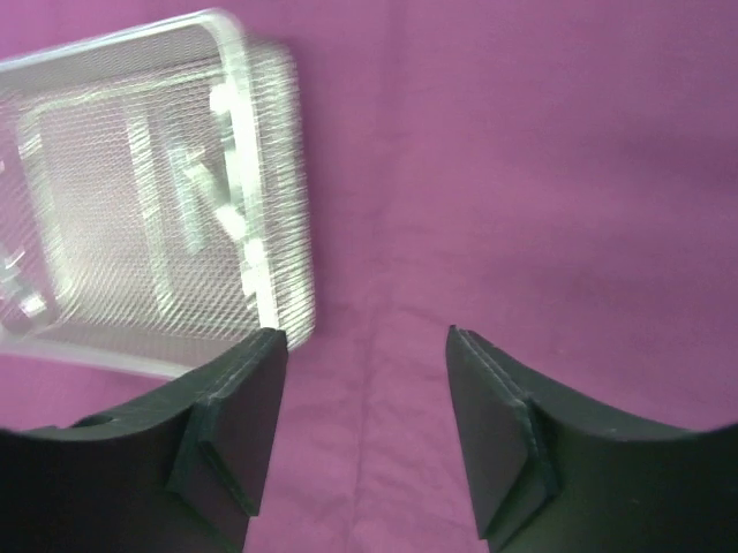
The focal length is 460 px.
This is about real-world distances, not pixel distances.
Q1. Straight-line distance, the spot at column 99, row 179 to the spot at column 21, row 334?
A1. 0.19 m

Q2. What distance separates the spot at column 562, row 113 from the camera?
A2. 0.27 m

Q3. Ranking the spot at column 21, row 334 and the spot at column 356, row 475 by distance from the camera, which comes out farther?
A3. The spot at column 21, row 334

